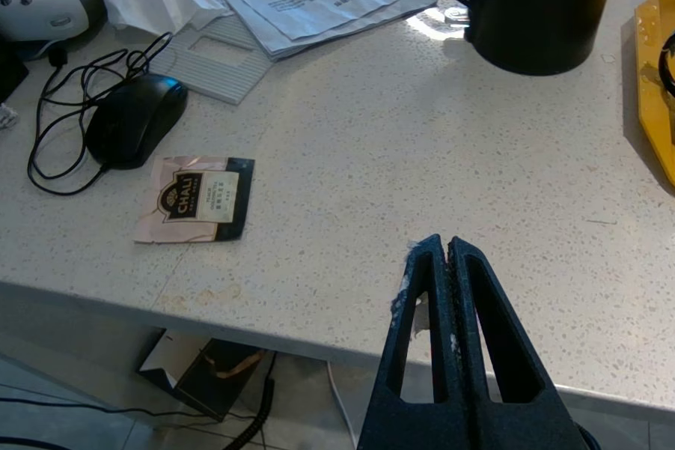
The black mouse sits 45 centimeters from the camera.
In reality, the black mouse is 7 centimeters wide.
